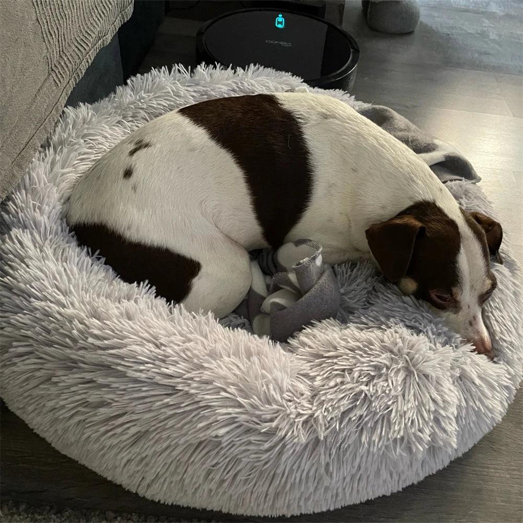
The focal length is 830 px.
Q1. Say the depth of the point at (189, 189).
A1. About 1034mm

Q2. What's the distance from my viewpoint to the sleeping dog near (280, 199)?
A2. About 1083mm

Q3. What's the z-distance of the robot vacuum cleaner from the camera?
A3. About 1698mm

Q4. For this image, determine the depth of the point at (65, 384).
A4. About 933mm

